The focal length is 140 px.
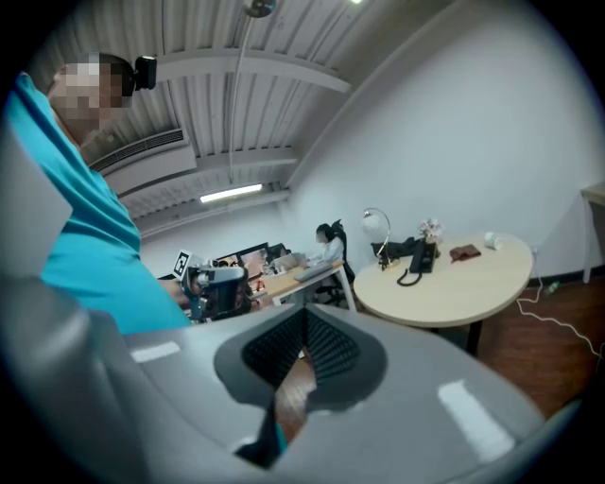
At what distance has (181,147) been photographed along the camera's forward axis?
119.9cm

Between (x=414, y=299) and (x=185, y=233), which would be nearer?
(x=414, y=299)

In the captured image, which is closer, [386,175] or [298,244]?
[386,175]

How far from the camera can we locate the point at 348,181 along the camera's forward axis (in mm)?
1901

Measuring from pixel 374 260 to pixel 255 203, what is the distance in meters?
2.820

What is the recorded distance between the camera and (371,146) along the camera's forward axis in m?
1.402

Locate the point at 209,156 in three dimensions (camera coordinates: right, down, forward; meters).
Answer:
(-1.494, -1.311, 1.842)

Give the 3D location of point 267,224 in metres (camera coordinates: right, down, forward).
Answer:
(-0.993, -0.392, 3.815)

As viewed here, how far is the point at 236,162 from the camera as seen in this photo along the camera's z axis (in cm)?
204.2

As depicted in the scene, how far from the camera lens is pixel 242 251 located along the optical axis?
143.17 inches

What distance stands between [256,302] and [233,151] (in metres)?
2.929

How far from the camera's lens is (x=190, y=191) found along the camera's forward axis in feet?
8.248

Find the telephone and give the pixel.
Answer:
(422, 257)

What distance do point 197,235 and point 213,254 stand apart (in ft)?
2.024

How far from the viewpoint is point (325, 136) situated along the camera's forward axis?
75.51 inches

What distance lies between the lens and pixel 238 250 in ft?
11.338

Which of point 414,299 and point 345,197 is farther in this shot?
point 345,197

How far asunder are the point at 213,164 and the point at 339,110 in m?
1.982
